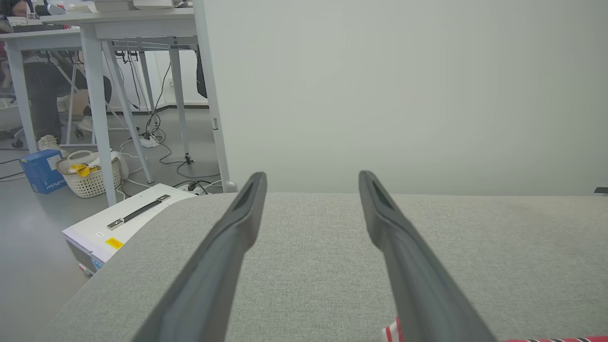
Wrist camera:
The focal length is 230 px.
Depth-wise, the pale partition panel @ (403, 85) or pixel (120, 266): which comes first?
Pixel (120, 266)
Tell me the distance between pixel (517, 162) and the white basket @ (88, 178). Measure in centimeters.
152.7 cm
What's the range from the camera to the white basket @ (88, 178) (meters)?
0.962 m
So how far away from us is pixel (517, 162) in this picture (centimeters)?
58.3 cm
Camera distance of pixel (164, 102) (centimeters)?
250.2 cm
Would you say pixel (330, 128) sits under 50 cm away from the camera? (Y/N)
N
